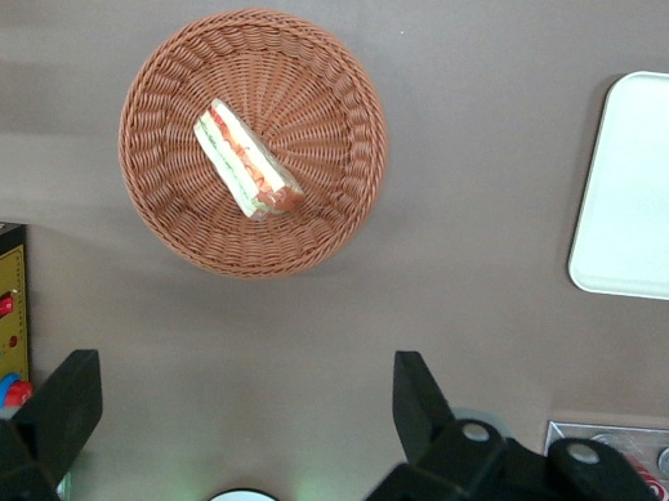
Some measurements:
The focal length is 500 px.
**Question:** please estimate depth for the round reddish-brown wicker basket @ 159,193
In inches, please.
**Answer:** 22.9in

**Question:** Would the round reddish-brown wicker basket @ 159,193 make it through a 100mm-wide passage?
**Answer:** Nope

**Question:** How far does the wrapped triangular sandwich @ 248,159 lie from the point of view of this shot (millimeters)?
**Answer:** 502mm

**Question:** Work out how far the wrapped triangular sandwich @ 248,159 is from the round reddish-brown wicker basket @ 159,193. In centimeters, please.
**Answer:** 14.0cm

